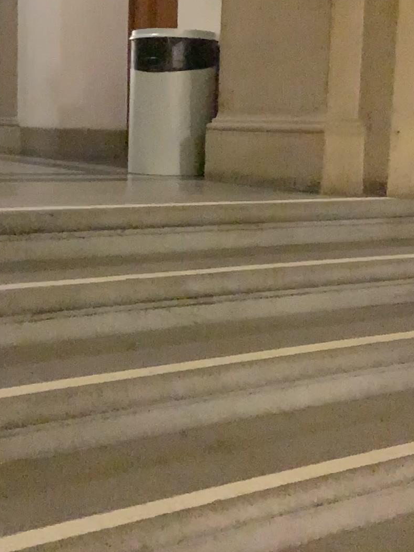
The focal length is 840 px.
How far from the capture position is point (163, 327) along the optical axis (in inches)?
86.5

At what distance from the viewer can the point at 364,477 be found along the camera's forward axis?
1.89 meters

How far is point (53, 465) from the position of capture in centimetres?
177

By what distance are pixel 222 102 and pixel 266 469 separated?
2318mm

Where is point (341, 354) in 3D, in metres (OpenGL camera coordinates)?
(0.35, -0.20, -2.22)

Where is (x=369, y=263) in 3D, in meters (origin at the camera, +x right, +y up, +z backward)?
(0.52, 0.04, -2.74)

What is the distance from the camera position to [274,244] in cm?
272

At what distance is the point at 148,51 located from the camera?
4209mm

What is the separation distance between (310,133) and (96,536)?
6.99 feet

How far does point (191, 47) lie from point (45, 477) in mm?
2829

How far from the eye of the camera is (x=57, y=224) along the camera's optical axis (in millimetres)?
2437

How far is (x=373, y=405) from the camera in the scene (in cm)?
221

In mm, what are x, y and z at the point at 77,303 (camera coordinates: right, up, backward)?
(-337, -72, -2176)

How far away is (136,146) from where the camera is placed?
431 centimetres

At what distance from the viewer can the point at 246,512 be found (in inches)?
67.9
